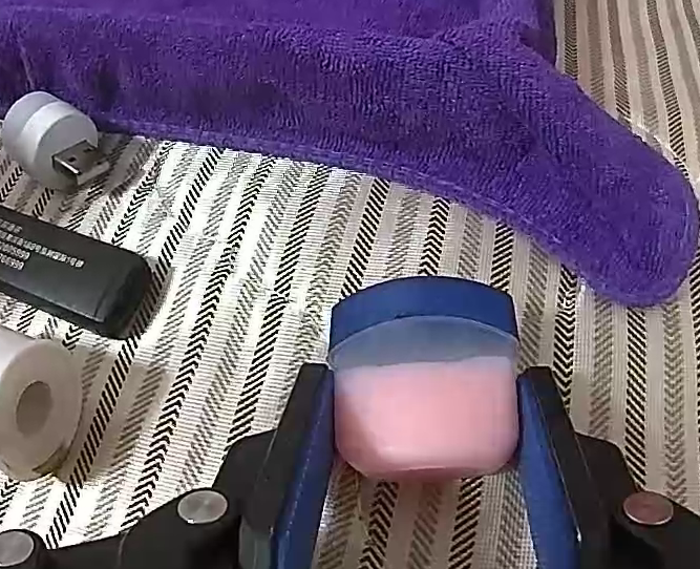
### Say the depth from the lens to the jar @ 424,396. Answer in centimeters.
10.9 cm

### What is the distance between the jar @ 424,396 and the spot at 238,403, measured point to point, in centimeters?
4.3 cm

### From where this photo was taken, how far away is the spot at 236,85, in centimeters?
15.4 cm

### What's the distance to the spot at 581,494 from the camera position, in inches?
3.2 in

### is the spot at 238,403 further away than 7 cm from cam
yes

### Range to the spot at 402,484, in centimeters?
11.9 cm

